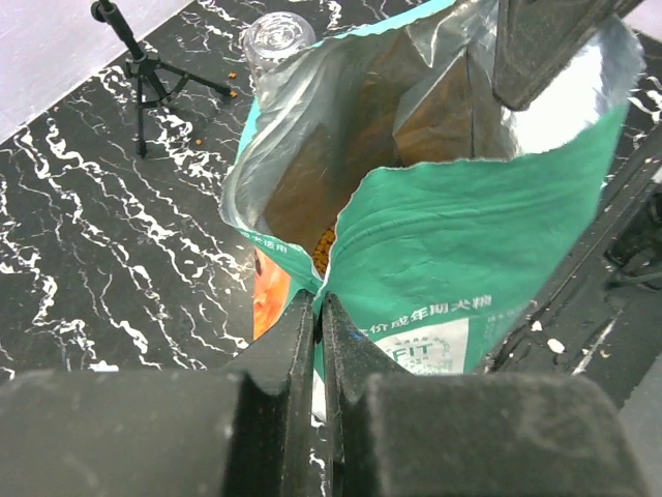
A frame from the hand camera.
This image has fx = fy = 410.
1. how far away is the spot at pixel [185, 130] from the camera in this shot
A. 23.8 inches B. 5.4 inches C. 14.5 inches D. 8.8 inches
A. 23.8 inches
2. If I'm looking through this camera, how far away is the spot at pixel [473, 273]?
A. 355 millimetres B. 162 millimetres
B. 162 millimetres
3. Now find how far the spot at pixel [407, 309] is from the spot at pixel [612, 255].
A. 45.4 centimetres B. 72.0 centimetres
A. 45.4 centimetres
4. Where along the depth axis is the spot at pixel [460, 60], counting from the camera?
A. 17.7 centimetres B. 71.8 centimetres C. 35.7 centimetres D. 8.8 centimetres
A. 17.7 centimetres
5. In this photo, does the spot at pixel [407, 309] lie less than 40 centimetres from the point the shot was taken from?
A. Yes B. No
A. Yes
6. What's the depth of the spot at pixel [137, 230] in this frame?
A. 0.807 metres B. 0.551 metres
B. 0.551 metres
